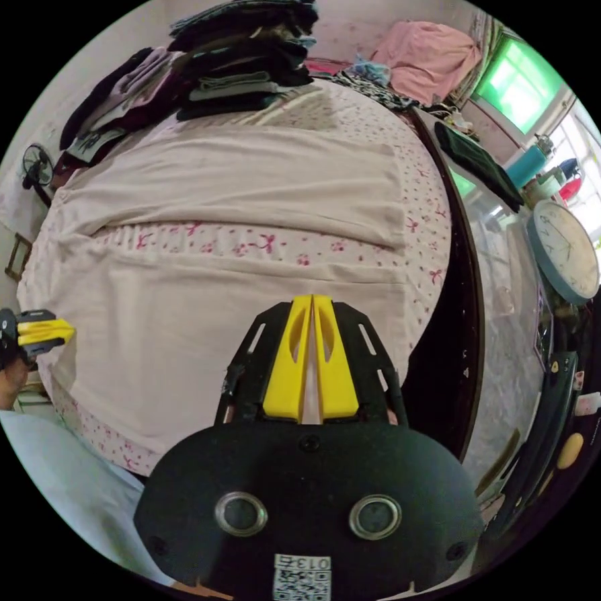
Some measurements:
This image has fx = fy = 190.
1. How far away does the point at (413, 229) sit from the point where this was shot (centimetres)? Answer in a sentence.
It's about 22.5 cm away.
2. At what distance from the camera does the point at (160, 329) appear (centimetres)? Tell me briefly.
Approximately 17.5 cm.
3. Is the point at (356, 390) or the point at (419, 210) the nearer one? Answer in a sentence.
It looks like the point at (356, 390) is nearer.
